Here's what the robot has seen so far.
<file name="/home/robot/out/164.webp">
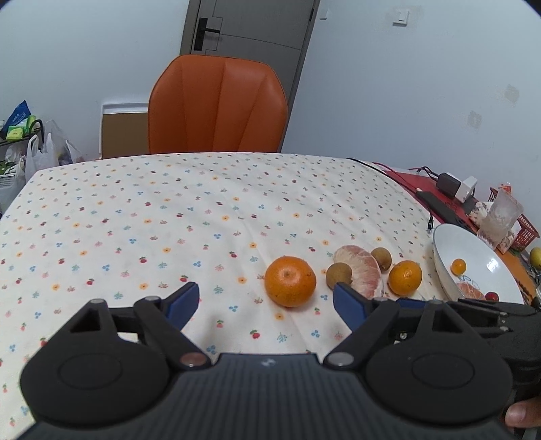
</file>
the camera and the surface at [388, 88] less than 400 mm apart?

nope

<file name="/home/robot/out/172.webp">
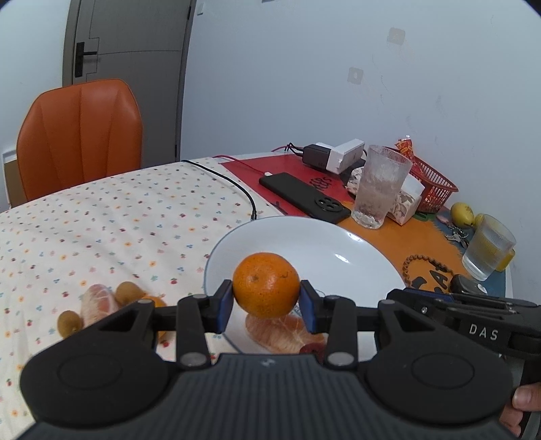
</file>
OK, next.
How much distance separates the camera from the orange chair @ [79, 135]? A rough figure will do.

Maybe 656 mm.

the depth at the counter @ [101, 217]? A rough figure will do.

301 mm.

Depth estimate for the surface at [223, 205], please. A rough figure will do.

Around 380 mm.

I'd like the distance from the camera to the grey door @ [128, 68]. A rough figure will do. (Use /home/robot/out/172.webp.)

About 1232 mm from the camera.

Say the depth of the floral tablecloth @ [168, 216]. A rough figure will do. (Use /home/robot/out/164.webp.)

I'd estimate 269 mm.

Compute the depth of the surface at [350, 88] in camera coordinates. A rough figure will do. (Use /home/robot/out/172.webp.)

Roughly 709 mm.

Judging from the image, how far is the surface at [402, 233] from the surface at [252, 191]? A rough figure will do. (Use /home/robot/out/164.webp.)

Close to 236 mm.

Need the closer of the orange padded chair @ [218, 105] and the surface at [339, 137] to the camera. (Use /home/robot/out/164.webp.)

That's the orange padded chair @ [218, 105].

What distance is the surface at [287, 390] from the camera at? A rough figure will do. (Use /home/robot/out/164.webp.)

49 mm from the camera.

